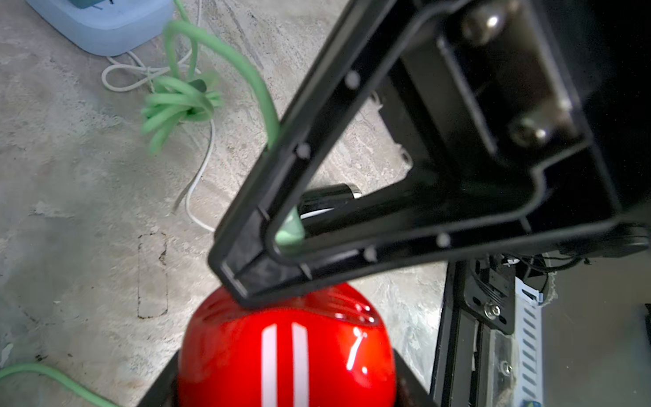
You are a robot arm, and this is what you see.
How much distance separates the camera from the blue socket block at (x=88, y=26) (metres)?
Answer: 0.198
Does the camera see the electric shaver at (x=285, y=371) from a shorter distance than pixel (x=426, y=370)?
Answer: yes
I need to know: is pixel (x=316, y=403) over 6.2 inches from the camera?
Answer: no
